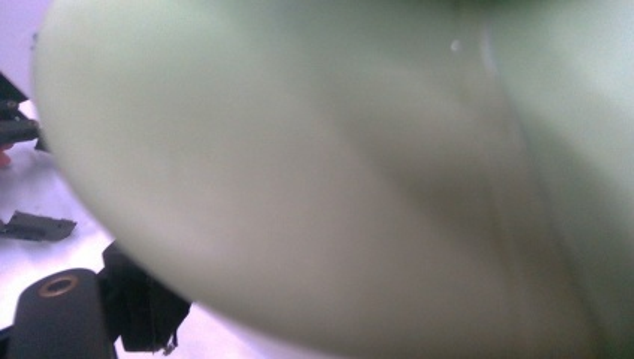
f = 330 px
**Let me know the depth of the spot at pixel [27, 163]. Give it in cm. No need to be exact. Leave out the unit.**
30

**Let me know the depth of the spot at pixel [42, 202]. Give it in cm. No need to be exact. Leave out the unit.**
28

**Let me know the depth of the spot at pixel [29, 154]. Give it in cm. No need to be exact. Leave out the unit.**
30

**Let me know the depth of the spot at pixel [87, 238]. Give it in cm. No need to be exact. Leave out the unit.**
26

